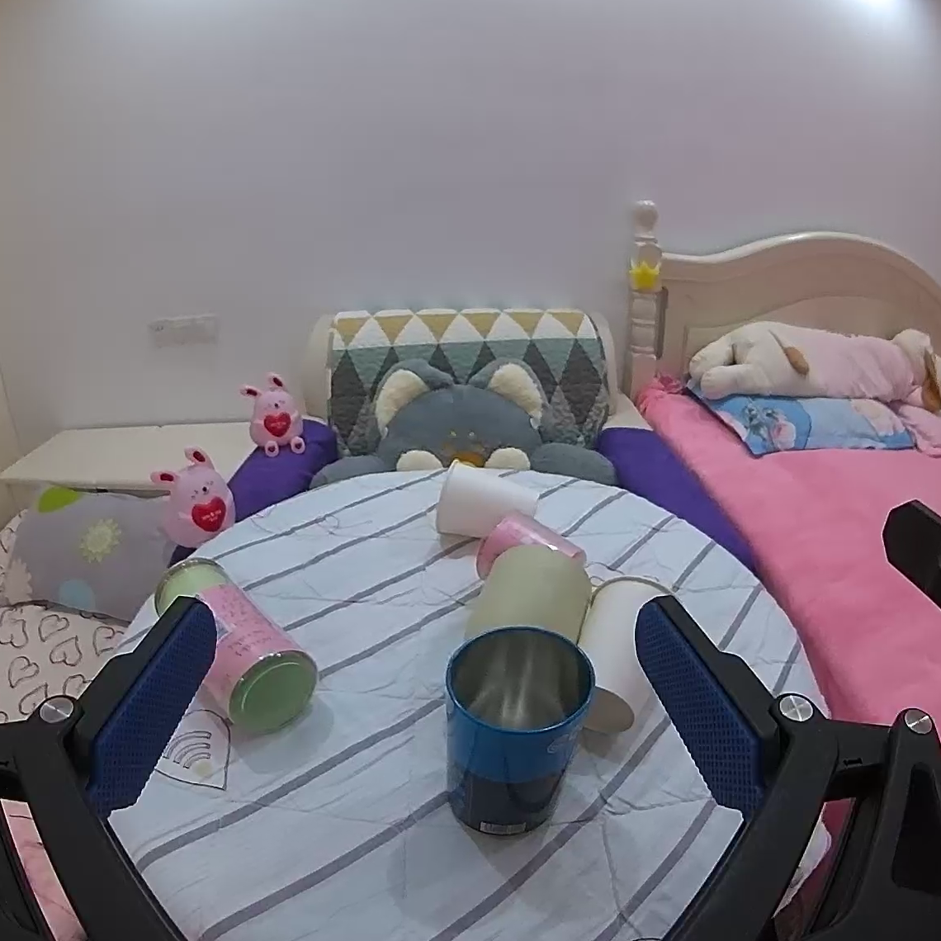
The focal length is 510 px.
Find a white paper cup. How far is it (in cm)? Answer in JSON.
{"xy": [476, 497], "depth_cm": 45.4}
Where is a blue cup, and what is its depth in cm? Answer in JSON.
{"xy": [517, 683], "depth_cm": 22.1}
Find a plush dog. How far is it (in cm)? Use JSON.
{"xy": [765, 356], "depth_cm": 102.8}
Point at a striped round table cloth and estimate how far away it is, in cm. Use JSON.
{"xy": [307, 851], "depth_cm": 20.5}
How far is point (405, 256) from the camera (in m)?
1.25
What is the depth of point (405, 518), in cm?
52.2
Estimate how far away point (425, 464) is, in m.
1.02
